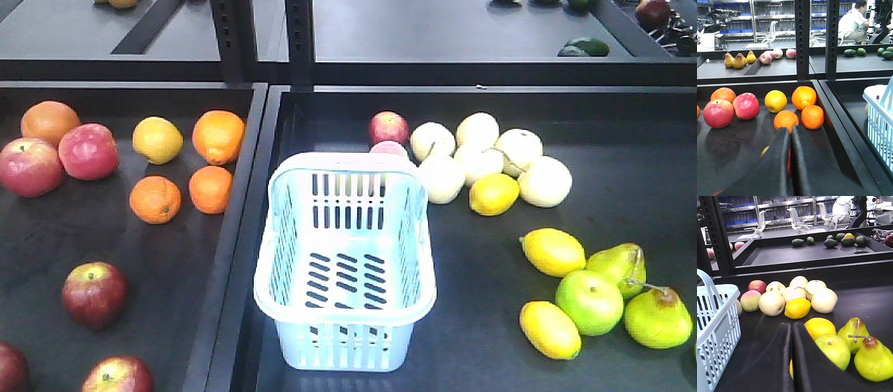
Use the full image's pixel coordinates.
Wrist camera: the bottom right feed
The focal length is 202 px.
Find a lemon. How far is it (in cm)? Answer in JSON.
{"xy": [820, 327], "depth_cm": 49.3}
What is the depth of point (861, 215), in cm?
233.5
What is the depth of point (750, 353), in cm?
51.8
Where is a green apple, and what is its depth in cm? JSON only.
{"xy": [834, 350], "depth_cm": 39.9}
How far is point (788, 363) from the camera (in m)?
0.077
